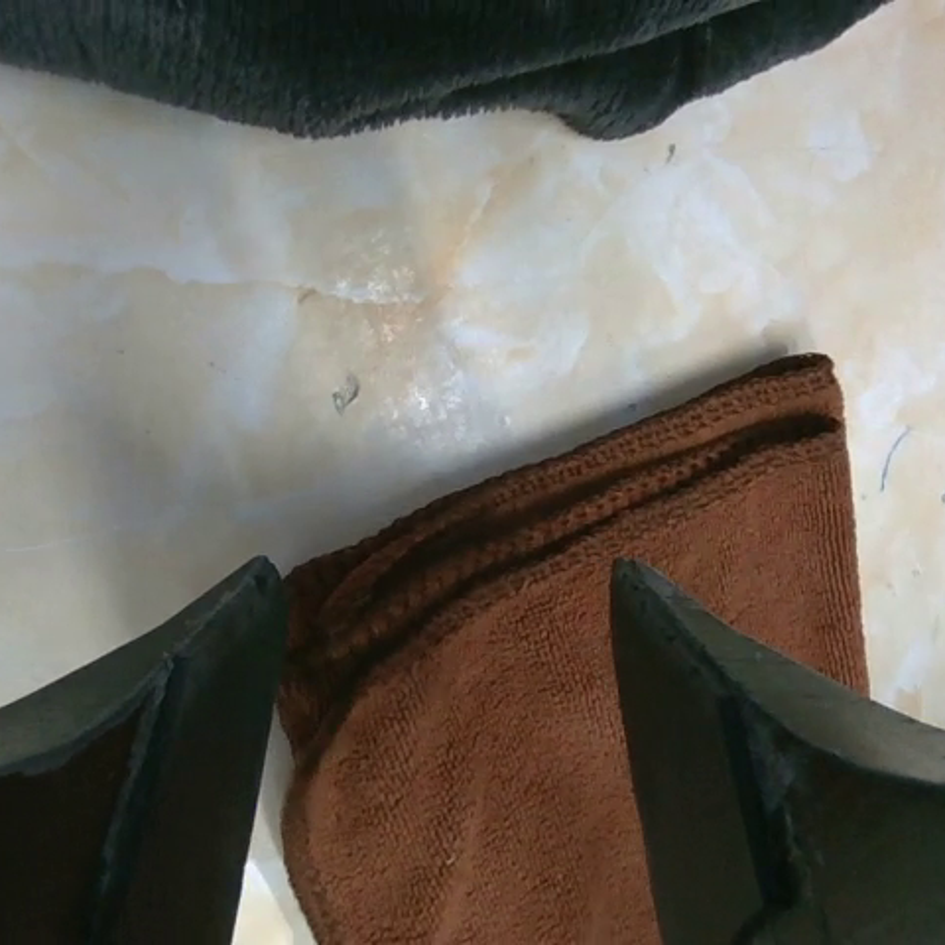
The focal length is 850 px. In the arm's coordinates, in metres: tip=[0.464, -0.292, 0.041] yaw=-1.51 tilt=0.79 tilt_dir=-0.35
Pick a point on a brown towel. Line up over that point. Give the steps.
Brown towel: at (463, 818)
Spot straight below the gripper: (408, 556)
Gap right in the image ≈ 0.012 m
Gap up in the image ≈ -0.058 m
Image right, in the arm's axes = (cos(yaw), sin(yaw)) = (cos(-1.51), sin(-1.51)) = (0.061, -0.998)
Image up, in the arm's axes = (-sin(yaw), cos(yaw)) = (0.998, 0.061)
Move = gap right × image right + gap up × image up = 0.012 × (0.061, -0.998) + (-0.058) × (0.998, 0.061) = (-0.057, -0.016) m
New position = tip + move = (0.464, -0.292) + (-0.057, -0.016) = (0.407, -0.308) m
Length of the move = √((-0.057)² + (-0.016)²) = 0.059 m
Lined up to begin with (within 0.02 m)? 0.059 ≥ 0.02, so no
